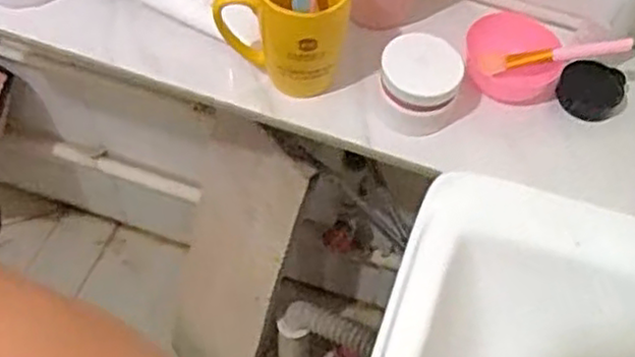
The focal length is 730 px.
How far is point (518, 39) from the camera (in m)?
0.61
